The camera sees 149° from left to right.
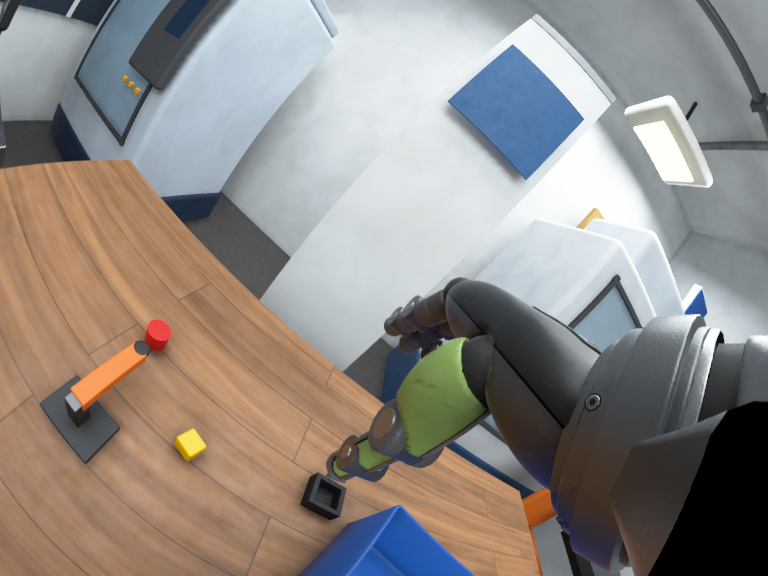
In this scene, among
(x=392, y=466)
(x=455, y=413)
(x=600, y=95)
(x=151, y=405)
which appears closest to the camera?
(x=455, y=413)

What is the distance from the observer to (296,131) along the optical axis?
2526 millimetres

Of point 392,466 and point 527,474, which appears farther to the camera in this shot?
point 527,474

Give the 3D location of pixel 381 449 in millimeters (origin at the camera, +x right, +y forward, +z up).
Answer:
(-1, 93, -58)

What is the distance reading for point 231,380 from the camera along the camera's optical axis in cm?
46.8

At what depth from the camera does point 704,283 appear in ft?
5.959

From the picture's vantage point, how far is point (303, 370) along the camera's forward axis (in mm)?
641

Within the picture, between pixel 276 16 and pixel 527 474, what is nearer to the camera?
pixel 276 16

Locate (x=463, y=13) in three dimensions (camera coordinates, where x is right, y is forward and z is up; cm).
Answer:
(81.8, 195.1, 282.4)

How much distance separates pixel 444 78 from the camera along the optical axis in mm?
2241

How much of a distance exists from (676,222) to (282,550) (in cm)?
460.5

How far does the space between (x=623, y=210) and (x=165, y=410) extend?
383.7 centimetres

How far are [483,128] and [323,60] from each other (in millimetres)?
2405

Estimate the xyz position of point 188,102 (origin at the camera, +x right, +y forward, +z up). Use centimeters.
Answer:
(-105.3, 108.5, 99.9)

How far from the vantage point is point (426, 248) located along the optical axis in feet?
3.694

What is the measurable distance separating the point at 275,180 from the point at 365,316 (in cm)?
217.0

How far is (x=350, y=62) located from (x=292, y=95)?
0.675 m

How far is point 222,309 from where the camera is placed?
1.897ft

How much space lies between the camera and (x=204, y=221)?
2.172 meters

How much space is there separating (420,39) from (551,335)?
322.3 centimetres

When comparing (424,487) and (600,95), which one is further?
(600,95)

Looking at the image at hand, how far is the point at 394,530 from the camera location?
357 millimetres

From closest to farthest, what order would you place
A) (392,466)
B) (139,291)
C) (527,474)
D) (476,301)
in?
(476,301), (139,291), (392,466), (527,474)
